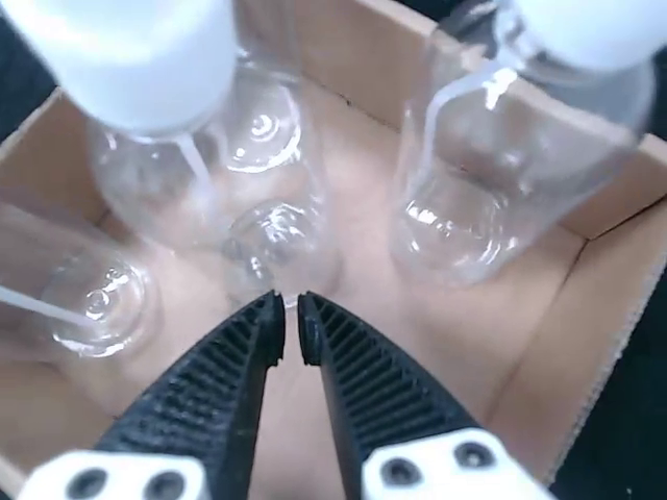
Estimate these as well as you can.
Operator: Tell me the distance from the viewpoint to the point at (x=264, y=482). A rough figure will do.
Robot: 15 cm
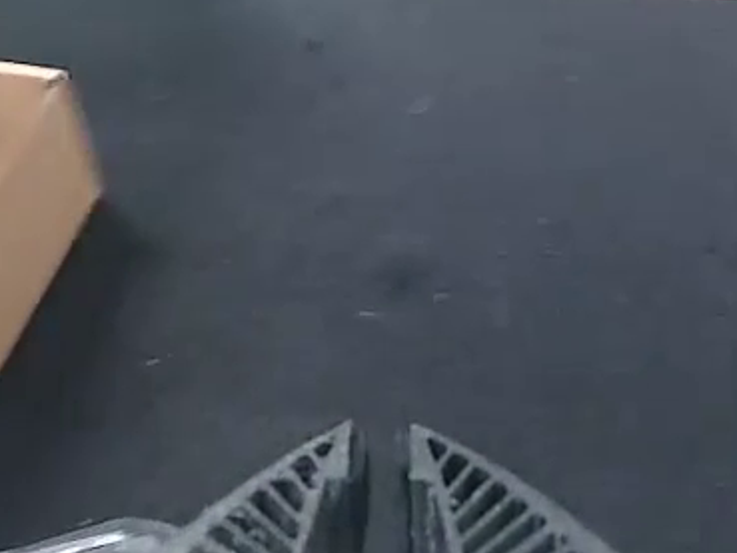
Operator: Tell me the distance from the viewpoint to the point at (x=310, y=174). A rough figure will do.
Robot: 32 cm
